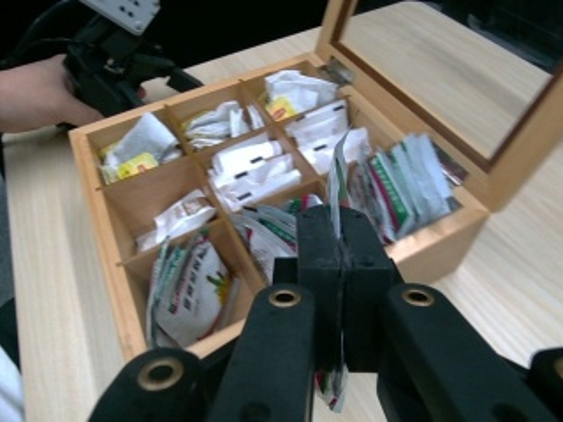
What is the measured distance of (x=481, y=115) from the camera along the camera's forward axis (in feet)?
1.341

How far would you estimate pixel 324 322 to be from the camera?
81 millimetres

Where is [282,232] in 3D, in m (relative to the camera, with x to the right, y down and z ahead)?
(0.001, 0.014, 0.240)

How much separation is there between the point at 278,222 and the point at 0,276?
1.113 m

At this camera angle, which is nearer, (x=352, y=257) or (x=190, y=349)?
(x=352, y=257)

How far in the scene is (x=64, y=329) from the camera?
0.946 ft

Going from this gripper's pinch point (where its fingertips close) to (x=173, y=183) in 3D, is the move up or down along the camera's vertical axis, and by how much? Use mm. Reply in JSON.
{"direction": "up", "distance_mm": 28}

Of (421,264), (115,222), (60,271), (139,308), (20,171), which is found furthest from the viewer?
(20,171)

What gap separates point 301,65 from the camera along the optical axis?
0.362 meters

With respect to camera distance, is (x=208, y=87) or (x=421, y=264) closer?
(x=421, y=264)

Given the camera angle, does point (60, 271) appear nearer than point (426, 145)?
No

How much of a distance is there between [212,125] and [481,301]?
0.848 feet

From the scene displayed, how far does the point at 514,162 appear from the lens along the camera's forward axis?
0.732 ft

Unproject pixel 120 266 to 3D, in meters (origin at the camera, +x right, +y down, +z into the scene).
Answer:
(-0.096, 0.033, 0.232)

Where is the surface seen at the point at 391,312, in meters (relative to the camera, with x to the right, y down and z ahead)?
(0.020, 0.018, 0.068)

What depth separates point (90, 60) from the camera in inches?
13.65

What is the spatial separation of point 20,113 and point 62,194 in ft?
0.263

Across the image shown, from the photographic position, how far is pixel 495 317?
271 millimetres

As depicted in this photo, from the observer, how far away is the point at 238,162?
11.66 inches

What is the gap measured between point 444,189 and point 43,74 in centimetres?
36.0

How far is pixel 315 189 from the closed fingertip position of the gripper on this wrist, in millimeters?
156

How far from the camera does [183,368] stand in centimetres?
5.7

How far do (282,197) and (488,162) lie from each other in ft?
0.440

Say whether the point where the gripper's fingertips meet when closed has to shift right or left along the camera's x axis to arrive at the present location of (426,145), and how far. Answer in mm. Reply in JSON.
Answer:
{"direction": "right", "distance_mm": 86}

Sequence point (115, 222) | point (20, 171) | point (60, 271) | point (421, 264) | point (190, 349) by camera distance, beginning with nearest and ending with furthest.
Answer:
point (190, 349) → point (421, 264) → point (115, 222) → point (60, 271) → point (20, 171)

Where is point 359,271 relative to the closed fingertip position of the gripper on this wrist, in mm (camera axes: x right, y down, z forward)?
(3, 6, -36)

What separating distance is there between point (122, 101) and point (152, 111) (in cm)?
4.6
